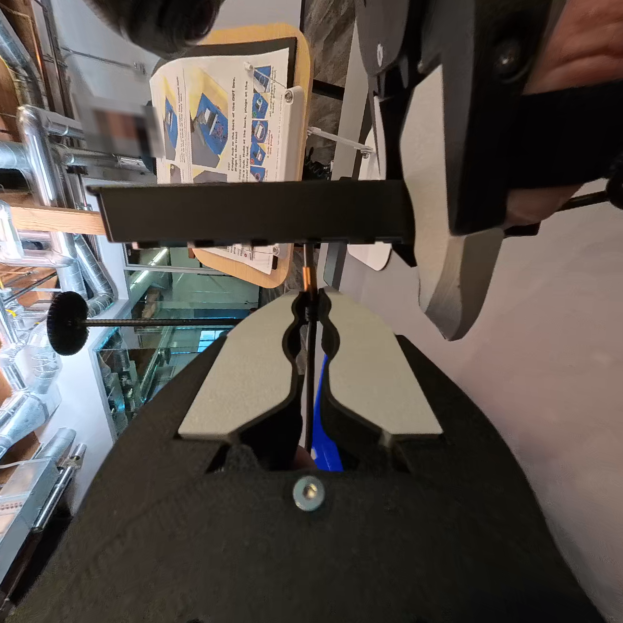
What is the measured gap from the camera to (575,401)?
193 millimetres

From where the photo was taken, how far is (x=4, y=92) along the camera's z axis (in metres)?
2.557

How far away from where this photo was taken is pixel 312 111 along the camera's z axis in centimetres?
315.2

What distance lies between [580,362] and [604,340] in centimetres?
2.1

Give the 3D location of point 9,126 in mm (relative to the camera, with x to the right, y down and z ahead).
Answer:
(-3045, -1867, 2636)

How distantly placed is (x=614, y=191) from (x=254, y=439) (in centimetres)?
12.4

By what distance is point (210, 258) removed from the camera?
1.666 ft

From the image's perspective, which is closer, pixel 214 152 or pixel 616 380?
pixel 616 380

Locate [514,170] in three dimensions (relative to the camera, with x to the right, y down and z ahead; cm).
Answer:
(5.4, -3.7, 6.9)

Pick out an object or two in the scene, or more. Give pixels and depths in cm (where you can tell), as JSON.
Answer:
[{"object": "thin black usb cable", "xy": [309, 371]}, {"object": "hub", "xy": [249, 210], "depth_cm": 9.6}]

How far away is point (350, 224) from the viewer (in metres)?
0.099

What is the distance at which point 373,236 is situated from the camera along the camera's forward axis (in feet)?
0.331

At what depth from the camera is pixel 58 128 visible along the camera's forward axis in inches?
96.08

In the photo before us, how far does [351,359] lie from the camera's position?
0.276 ft

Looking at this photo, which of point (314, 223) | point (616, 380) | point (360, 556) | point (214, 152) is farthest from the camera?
point (214, 152)

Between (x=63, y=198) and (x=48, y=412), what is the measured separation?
2.260 metres

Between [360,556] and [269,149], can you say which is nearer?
[360,556]

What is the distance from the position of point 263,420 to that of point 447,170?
0.263 feet
